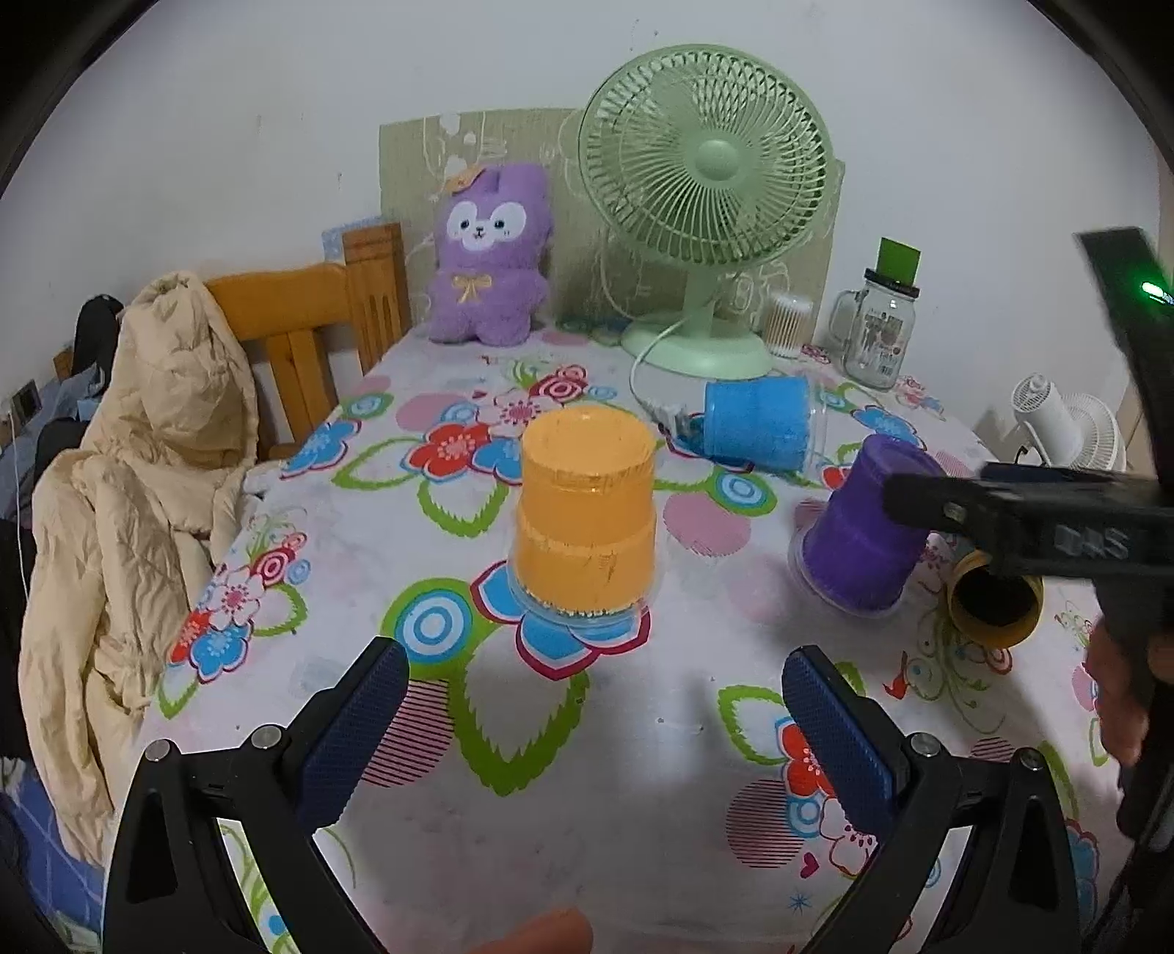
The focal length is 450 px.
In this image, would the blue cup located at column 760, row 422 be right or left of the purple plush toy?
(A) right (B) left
A
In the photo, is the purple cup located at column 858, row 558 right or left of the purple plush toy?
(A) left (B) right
B
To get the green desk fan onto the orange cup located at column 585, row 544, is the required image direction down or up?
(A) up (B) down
B
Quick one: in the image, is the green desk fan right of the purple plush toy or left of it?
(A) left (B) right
B
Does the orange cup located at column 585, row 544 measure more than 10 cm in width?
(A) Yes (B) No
B
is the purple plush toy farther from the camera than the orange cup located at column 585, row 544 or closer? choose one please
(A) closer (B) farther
B
